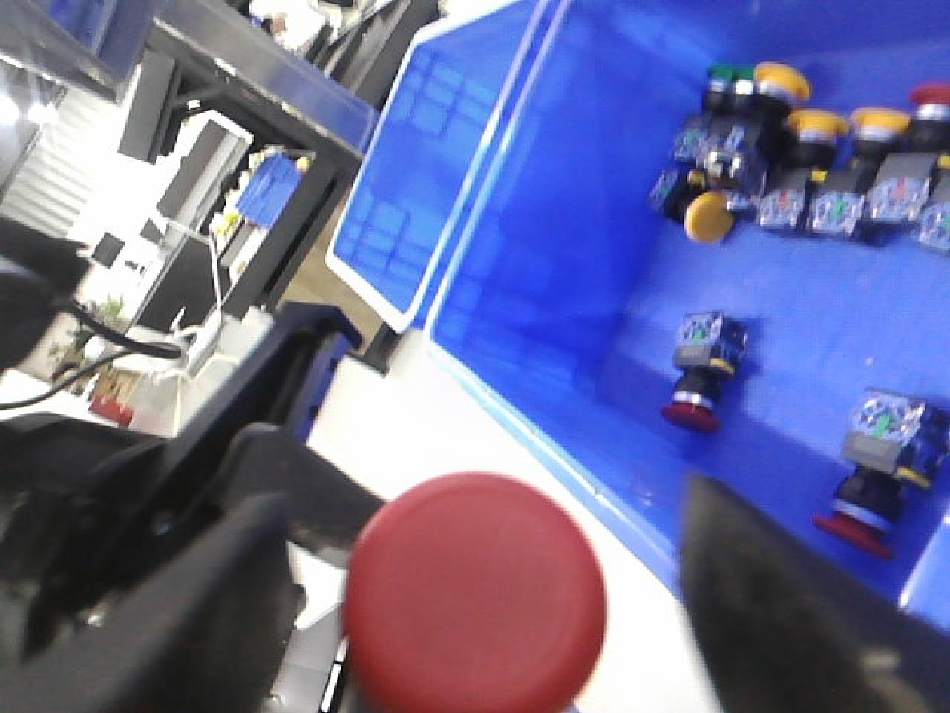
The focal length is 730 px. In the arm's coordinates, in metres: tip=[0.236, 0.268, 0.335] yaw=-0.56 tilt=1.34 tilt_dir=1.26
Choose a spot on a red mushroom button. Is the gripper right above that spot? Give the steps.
Red mushroom button: at (475, 593)
Spot straight below the gripper: (489, 540)
Error right in the picture ~ 0.005 m
Error up in the picture ~ -0.014 m
Picture right, in the arm's axes = (cos(yaw), sin(yaw)) = (cos(-0.56), sin(-0.56)) = (0.847, -0.531)
Picture up, in the arm's axes = (-sin(yaw), cos(yaw)) = (0.531, 0.847)
Move = error right * picture right + error up * picture up = 0.005 * (0.847, -0.531) + (-0.014) * (0.531, 0.847) = (-0.003, -0.015) m
Goal = tip + move = (0.236, 0.268) + (-0.003, -0.015) = (0.233, 0.253) m
Length of the move = sqrt((-0.003)**2 + (-0.015)**2) = 0.015 m
Lined up (within 0.02 m)? 0.015 < 0.02, so yes
